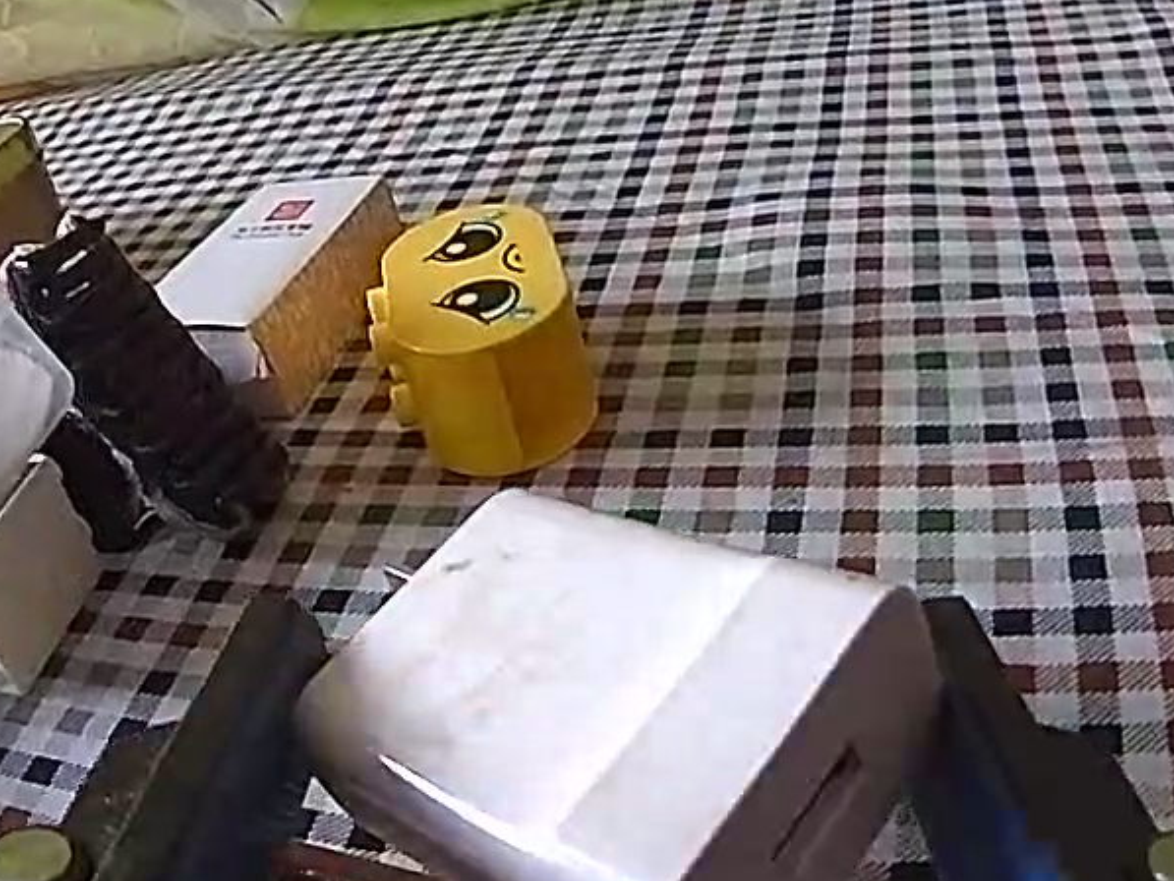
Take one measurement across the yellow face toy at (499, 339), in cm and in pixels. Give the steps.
Actual span ≈ 4.0 cm
Edge pixels: (384, 374), (576, 316)
Apparent span = √((576 - 384)² + (374 - 316)²) = 201 px
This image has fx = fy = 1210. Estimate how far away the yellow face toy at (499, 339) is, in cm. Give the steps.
Distance from the camera = focal length × actual span / apparent span = 1210 × 4.0 / 201 = 24.1 cm
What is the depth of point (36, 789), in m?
0.18
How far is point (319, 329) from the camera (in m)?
0.28
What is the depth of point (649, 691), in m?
0.09
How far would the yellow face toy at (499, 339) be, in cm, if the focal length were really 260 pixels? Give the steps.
Distance from the camera = focal length × actual span / apparent span = 260 × 4.0 / 201 = 5.2 cm
